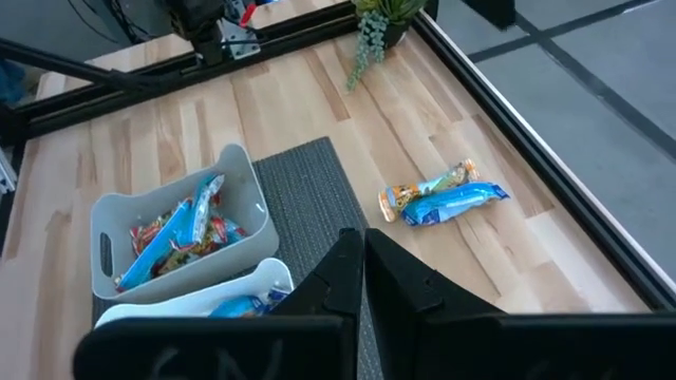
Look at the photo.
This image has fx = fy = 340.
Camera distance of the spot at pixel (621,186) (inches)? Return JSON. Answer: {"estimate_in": 51.9}
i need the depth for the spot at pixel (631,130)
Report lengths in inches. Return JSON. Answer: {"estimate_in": 56.9}
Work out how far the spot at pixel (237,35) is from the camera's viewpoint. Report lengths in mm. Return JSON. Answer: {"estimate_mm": 611}
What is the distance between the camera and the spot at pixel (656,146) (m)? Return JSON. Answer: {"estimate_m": 1.391}
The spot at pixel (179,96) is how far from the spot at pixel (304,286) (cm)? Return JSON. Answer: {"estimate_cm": 64.0}
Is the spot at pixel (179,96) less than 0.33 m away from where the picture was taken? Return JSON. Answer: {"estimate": false}
